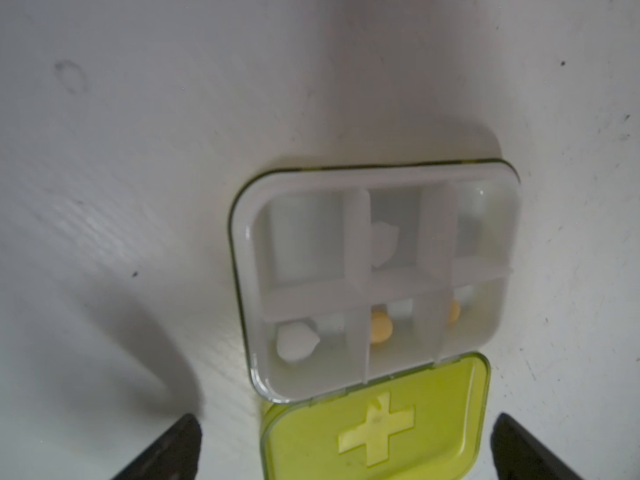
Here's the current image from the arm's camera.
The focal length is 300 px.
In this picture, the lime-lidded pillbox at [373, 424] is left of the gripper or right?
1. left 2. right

2.

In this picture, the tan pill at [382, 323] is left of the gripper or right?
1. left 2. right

2.

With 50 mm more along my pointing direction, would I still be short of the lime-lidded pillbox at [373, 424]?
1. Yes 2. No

2.

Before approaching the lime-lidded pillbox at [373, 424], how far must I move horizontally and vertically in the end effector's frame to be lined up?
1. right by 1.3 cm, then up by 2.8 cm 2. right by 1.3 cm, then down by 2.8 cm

2.

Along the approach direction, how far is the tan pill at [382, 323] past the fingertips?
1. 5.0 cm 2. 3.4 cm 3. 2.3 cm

3.

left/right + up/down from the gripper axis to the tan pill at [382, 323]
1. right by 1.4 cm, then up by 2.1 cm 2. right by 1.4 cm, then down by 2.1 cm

1.

